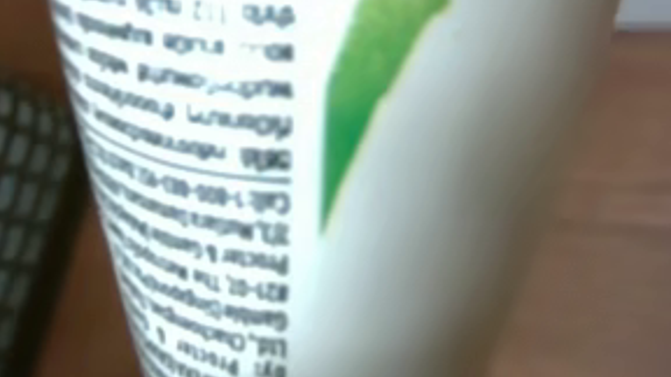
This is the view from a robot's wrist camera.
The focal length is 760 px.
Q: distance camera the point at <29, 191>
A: 23.3 in
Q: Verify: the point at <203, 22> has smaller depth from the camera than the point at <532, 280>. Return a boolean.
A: True
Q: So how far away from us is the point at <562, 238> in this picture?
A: 18.4 in
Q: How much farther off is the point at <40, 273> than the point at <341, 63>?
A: 22.9 in
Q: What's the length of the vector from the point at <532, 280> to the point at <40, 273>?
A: 16.0 in
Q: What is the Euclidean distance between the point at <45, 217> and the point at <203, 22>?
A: 23.9 in
